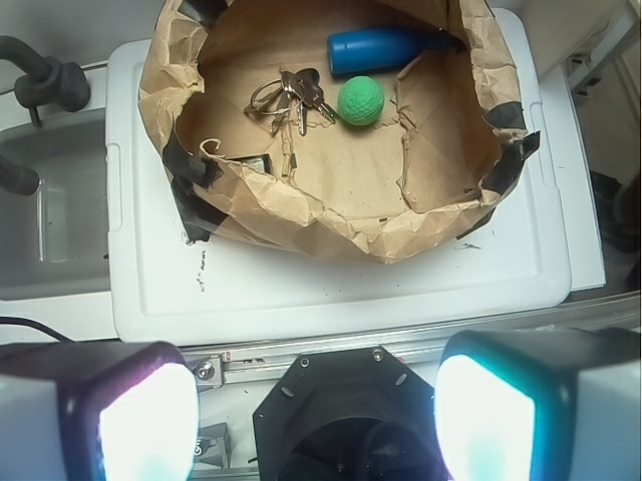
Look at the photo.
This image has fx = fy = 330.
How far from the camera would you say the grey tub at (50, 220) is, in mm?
331 mm
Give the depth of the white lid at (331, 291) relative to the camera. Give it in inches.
11.1 in
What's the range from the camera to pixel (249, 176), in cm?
18.4 cm
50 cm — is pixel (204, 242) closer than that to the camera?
yes
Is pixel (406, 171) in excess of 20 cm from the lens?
yes
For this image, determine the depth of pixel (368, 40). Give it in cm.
28.0 cm
